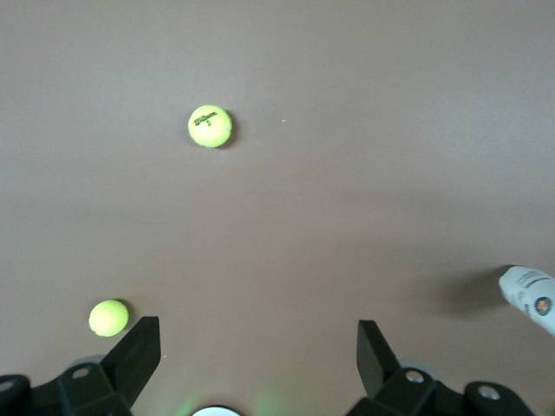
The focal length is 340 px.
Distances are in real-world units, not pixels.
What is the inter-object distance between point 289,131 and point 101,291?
0.49 meters

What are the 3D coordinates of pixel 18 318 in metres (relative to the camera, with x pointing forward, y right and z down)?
(0.705, -0.553, 0.226)

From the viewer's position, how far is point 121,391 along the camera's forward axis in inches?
4.84

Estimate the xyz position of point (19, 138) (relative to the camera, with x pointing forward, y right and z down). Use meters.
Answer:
(0.630, -0.493, -0.139)

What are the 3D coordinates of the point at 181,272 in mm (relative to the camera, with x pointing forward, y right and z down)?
(656, -193, 119)

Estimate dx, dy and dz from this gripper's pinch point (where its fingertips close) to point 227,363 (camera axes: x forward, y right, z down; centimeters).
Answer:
(52.2, -9.8, 24.9)

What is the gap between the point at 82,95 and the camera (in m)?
0.61

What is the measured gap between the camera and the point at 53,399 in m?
0.10

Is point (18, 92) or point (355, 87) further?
point (18, 92)

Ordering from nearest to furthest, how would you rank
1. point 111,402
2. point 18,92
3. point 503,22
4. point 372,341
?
point 111,402 → point 372,341 → point 503,22 → point 18,92

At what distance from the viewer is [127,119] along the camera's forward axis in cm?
60.8

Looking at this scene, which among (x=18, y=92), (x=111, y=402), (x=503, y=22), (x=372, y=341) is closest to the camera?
(x=111, y=402)

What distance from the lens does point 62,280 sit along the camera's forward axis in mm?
680

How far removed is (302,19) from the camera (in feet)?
1.82

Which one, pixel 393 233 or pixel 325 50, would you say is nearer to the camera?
pixel 325 50

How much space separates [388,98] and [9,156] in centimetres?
70.9

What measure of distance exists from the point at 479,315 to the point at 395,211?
258mm

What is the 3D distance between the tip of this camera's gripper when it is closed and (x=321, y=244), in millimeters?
467

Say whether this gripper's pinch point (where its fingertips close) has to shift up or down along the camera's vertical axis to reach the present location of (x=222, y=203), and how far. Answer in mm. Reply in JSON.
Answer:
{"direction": "up", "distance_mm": 78}

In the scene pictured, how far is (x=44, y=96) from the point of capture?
61.1 centimetres

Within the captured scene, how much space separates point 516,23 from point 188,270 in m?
0.70

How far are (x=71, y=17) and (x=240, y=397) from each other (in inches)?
31.08

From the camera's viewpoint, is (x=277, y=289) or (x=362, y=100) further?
(x=277, y=289)

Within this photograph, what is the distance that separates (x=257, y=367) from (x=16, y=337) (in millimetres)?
524

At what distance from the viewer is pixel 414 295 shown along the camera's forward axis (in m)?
0.63

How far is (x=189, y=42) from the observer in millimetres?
574

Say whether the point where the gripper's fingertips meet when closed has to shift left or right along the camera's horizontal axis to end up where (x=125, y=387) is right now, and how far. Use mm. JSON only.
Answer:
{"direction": "left", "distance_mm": 47}
